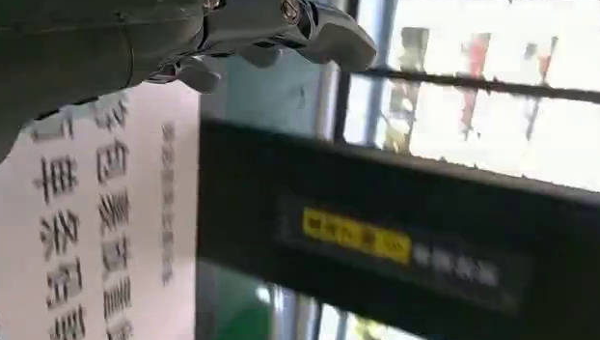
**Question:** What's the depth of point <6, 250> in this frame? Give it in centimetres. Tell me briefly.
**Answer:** From the viewpoint of this photo, point <6, 250> is 23.5 centimeters away.

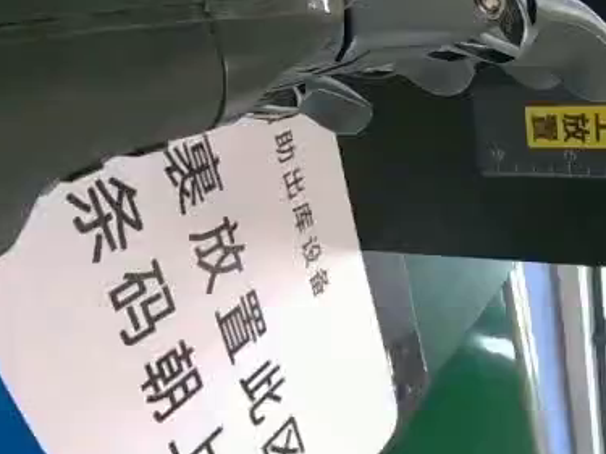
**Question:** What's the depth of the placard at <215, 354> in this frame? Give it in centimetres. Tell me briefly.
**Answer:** From the viewpoint of this photo, the placard at <215, 354> is 34.1 centimeters away.

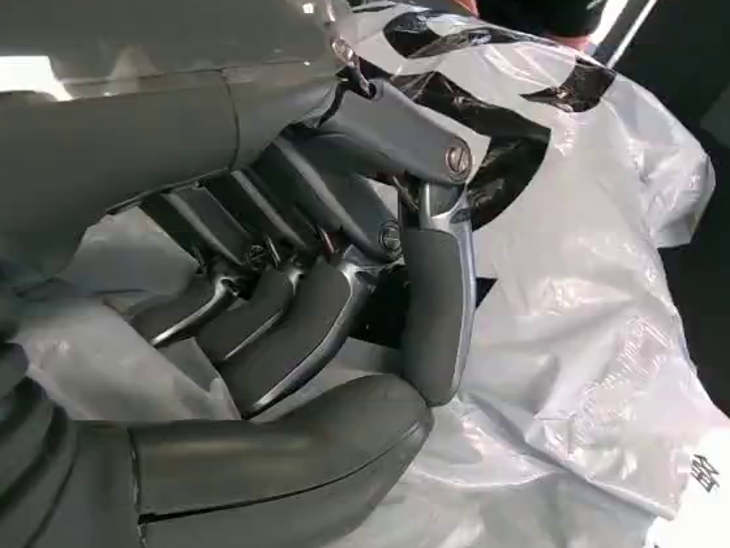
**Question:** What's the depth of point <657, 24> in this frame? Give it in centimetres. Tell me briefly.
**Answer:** From the viewpoint of this photo, point <657, 24> is 21.5 centimeters away.

